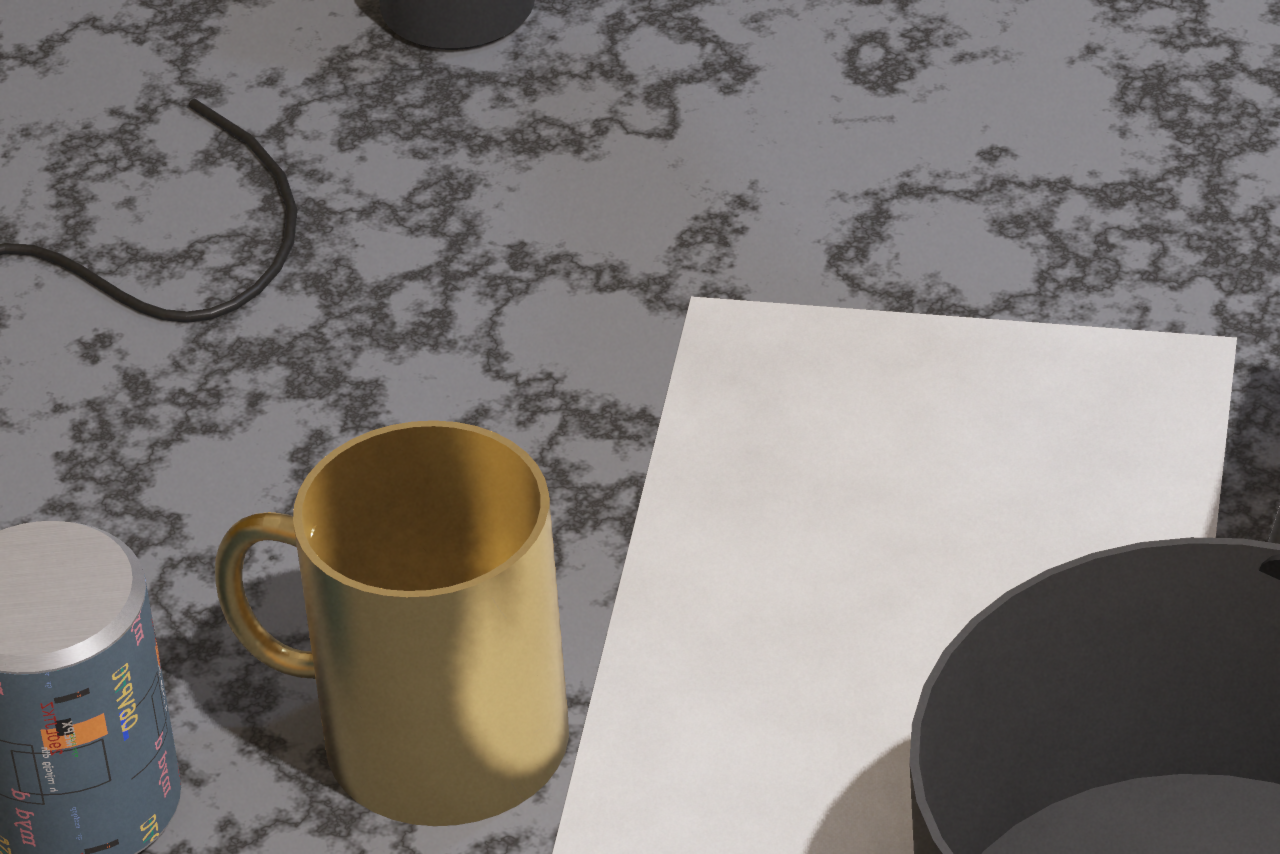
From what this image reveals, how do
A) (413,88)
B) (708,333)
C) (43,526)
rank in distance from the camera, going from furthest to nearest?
(413,88) → (708,333) → (43,526)

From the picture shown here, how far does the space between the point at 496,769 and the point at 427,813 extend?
3.1 cm

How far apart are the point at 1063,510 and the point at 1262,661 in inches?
6.59

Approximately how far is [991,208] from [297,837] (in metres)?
0.430

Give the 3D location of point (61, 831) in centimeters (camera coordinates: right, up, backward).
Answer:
(-20.3, -14.2, -151.2)

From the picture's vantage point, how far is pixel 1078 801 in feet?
5.012

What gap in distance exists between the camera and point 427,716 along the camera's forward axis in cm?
150.2

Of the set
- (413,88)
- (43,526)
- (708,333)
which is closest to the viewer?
(43,526)

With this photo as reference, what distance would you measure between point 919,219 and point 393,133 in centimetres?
23.1

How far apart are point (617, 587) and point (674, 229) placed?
0.691 feet

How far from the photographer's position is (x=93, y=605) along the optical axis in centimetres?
147.4

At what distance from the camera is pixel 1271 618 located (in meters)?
1.479

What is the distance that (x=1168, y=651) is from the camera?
149.5 cm

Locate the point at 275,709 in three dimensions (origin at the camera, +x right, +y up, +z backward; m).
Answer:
(-0.134, -0.104, -1.587)

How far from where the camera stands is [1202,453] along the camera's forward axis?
65.49 inches

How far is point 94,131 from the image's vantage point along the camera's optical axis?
1.847m

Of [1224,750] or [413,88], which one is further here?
[413,88]

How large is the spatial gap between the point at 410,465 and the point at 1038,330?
307 mm

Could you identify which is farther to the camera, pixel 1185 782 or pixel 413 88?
pixel 413 88

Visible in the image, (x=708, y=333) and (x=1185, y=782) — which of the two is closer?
(x=1185, y=782)

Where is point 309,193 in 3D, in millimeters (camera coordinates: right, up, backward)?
(-139, 98, -1809)

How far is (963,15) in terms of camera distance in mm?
1878

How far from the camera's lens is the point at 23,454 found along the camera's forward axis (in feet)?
5.568
